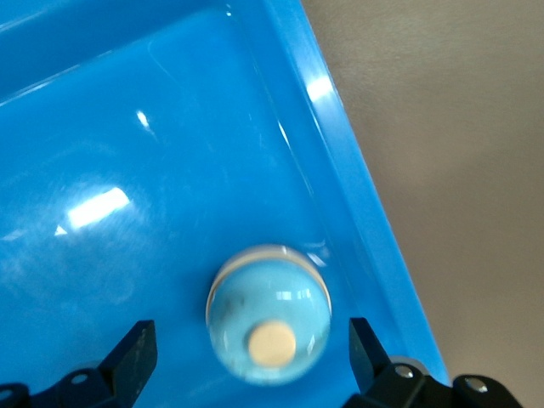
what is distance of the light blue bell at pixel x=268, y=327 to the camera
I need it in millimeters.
Roughly 144 mm.

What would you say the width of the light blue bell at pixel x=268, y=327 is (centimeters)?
Around 5.8 cm across.

